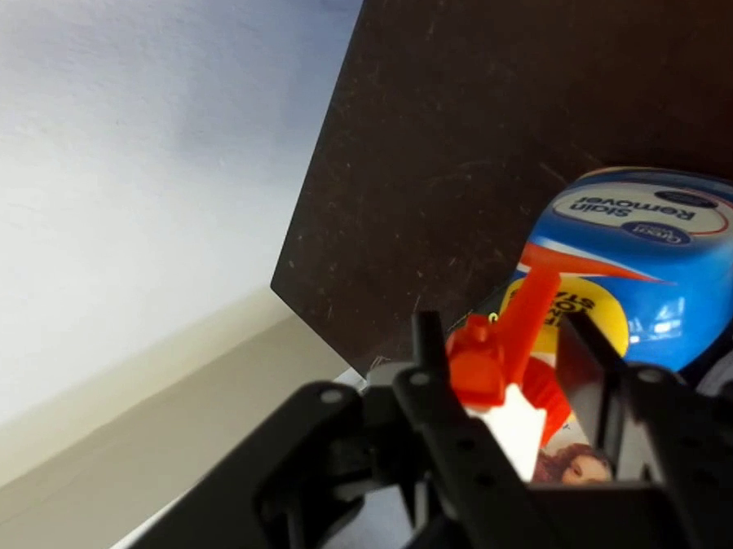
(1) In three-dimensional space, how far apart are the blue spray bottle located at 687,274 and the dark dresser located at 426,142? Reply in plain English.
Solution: Between the blue spray bottle located at 687,274 and the dark dresser located at 426,142, the distance is 0.269 m.
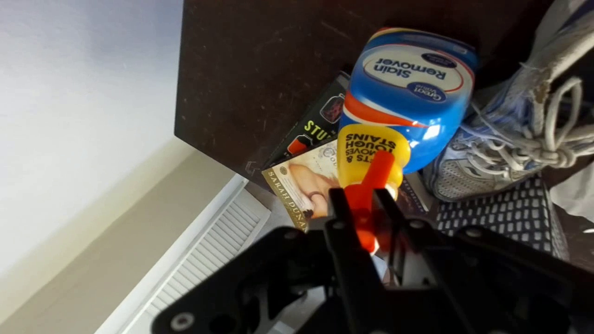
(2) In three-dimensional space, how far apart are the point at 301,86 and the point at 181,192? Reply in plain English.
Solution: Between the point at 301,86 and the point at 181,192, the distance is 1.185 m.
